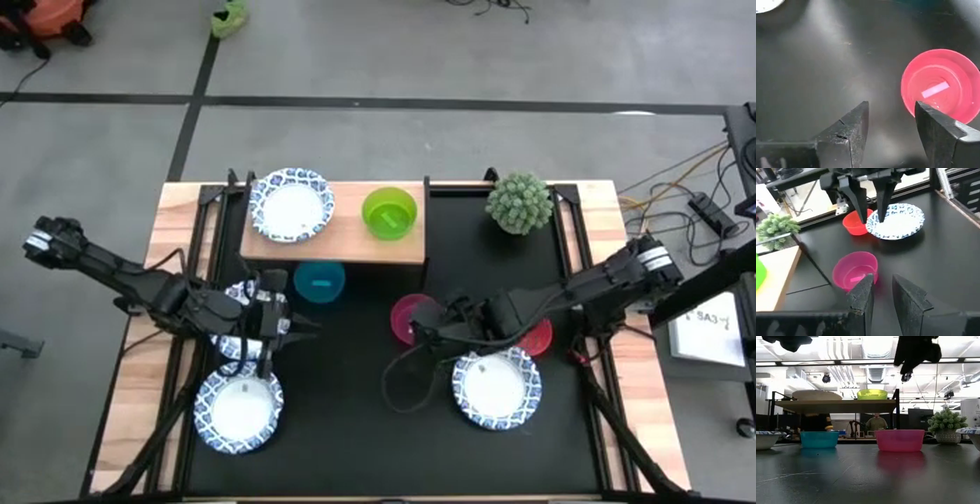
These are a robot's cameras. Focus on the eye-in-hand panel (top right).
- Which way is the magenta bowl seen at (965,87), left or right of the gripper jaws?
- Aligning the TCP with the magenta bowl seen at (965,87) requires a shift to the right.
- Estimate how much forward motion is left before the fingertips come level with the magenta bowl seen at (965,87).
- Along the gripper's pointing direction, the magenta bowl seen at (965,87) lies ahead of the fingertips by 0.13 m.
